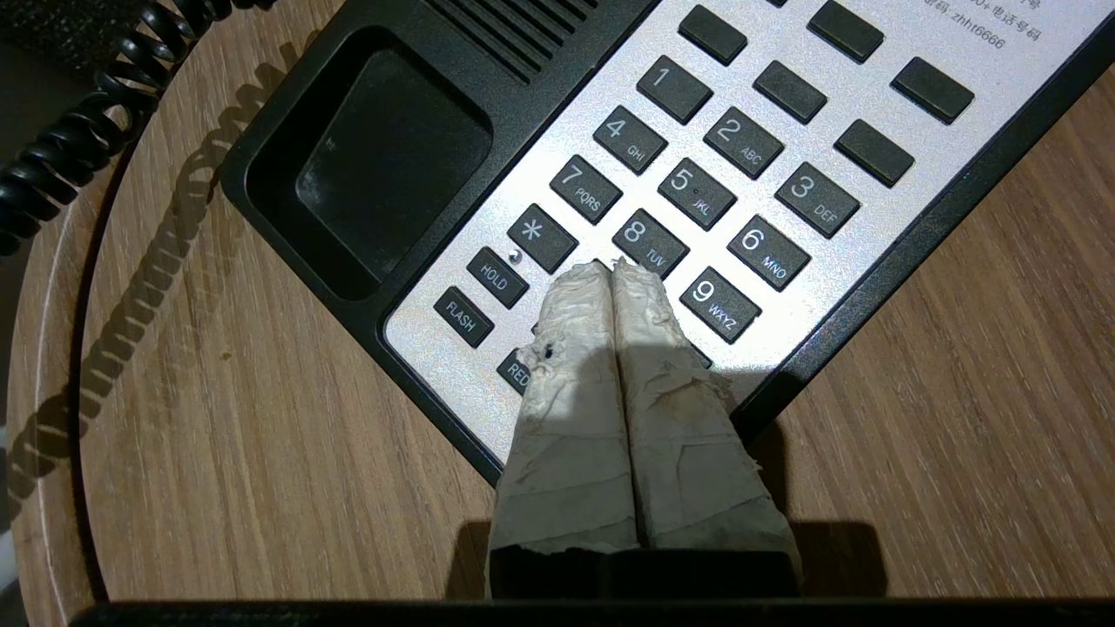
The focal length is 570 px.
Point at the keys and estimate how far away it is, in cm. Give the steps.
Pixel: (697, 192)
Endpoints: (670, 172), (722, 215)
Size in pixels = √((722 − 670)² + (215 − 172)²) = 67 px
Physical size ≈ 1.5 cm
Distance from the camera = focal length × physical size / size in pixels = 570 × 1.5 / 67 = 12.8 cm
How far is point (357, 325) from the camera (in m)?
0.142
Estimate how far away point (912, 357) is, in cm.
15.2
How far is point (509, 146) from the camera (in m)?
0.135
